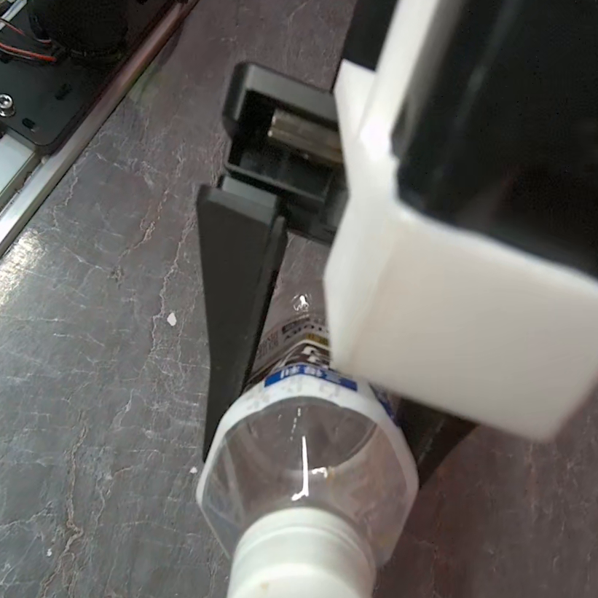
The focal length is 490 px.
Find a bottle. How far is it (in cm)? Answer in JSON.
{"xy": [273, 521], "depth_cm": 10.0}
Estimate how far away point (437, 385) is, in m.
0.057
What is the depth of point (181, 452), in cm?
34.0
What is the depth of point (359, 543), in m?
0.101
